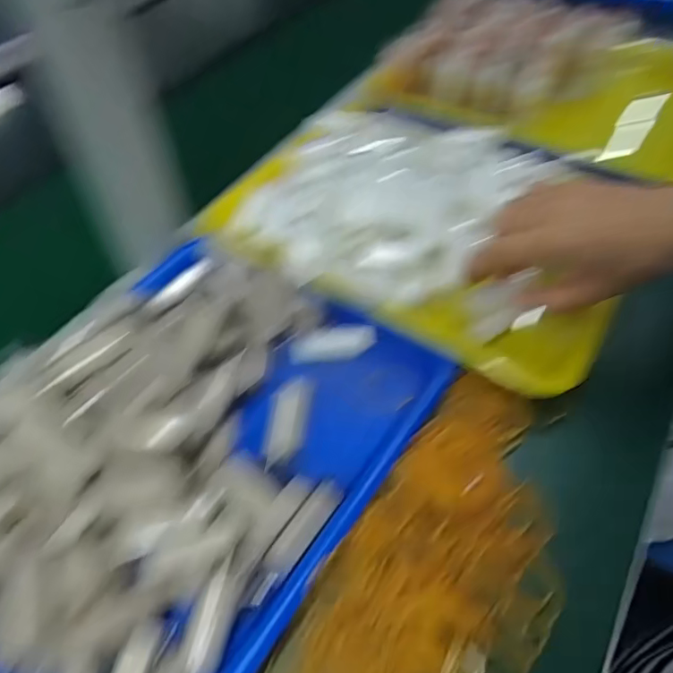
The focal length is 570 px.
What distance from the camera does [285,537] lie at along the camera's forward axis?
0.332 m

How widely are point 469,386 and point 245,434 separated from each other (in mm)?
161

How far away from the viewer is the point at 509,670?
0.992 ft

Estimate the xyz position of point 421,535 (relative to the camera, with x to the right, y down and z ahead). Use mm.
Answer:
(50, 117, 332)

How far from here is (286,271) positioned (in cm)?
44.5

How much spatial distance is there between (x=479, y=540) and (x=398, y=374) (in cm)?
12.3

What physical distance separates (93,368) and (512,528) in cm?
28.1

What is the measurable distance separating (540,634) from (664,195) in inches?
11.07

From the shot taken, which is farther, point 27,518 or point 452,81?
point 452,81

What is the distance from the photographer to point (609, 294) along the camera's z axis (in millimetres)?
385

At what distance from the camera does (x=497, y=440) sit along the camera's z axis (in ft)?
1.258

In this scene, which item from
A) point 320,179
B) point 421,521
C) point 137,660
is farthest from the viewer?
point 320,179

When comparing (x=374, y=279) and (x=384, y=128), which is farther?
(x=384, y=128)

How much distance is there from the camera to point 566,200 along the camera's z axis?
1.292ft

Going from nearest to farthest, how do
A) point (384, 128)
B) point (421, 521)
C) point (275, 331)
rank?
point (421, 521) → point (275, 331) → point (384, 128)

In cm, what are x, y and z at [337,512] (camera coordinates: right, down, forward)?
(0.1, 10.5, 34.0)

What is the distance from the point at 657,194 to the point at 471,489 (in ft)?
0.749

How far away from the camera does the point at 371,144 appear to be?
535 mm

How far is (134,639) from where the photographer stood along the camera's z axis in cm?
29.6

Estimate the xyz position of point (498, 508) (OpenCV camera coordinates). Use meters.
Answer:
(0.100, 0.106, 0.348)

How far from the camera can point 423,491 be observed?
0.342 metres

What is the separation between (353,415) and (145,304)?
16.3 cm
